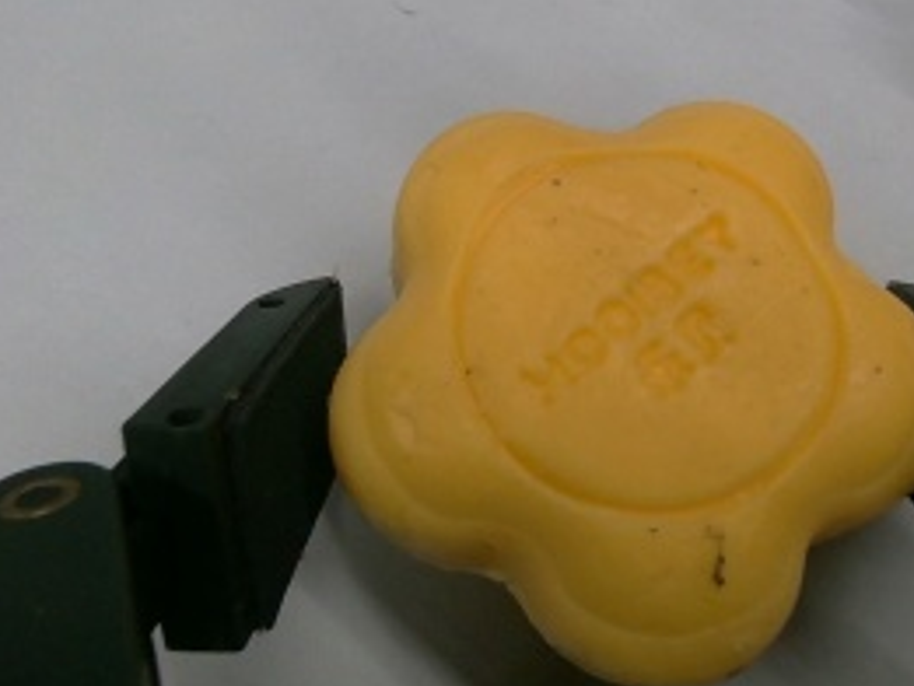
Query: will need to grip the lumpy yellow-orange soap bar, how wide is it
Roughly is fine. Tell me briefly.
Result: For the lumpy yellow-orange soap bar, the width is 54 mm.
